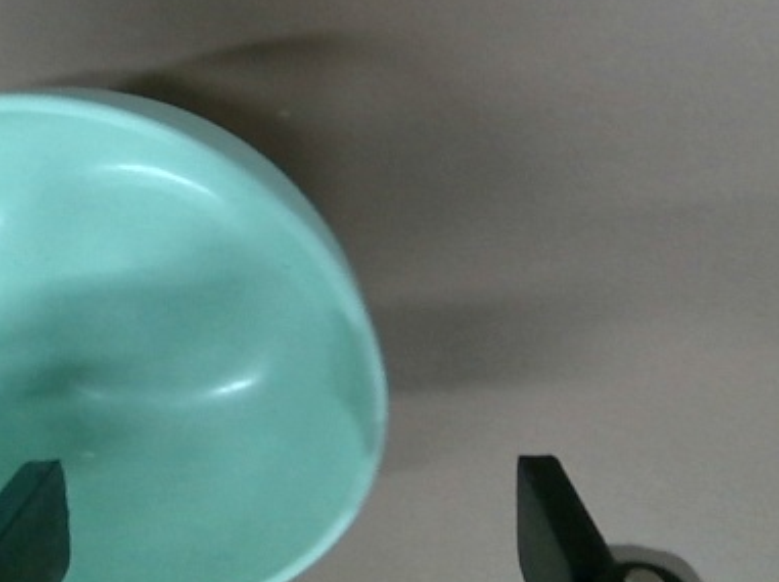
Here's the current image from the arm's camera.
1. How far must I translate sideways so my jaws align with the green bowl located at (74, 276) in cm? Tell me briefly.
5.8 centimeters left.
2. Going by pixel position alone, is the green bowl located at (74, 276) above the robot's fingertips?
Yes.
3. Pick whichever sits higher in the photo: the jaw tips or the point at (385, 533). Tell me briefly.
In the photo, the jaw tips appear higher than the point at (385, 533).
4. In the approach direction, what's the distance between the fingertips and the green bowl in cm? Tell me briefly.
4.4 centimeters ahead.
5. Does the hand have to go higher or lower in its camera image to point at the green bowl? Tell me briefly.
Up, in its own frame.
